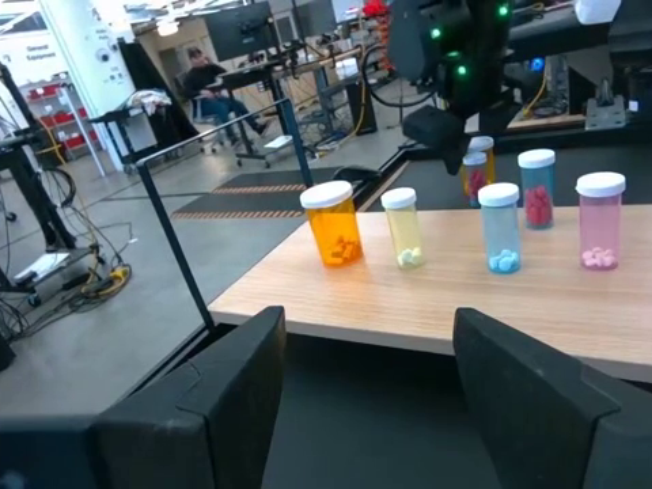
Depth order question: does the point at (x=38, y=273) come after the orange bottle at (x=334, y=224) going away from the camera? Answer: yes
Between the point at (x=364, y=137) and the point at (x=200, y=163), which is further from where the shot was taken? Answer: point at (x=200, y=163)
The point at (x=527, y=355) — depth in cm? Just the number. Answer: 8
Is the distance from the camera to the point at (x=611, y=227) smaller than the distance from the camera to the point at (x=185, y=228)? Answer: yes
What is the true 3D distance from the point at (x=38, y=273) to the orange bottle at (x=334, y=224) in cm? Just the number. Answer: 255
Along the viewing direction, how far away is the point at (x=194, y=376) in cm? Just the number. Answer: 7
